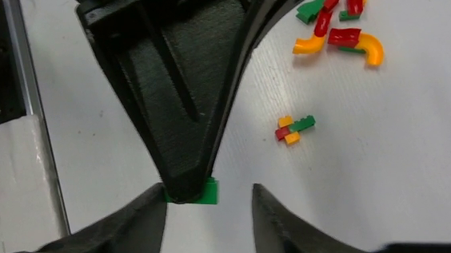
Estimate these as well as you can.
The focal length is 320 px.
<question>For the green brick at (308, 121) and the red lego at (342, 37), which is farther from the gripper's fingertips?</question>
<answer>the red lego</answer>
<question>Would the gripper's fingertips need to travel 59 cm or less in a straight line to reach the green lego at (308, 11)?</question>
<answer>yes</answer>
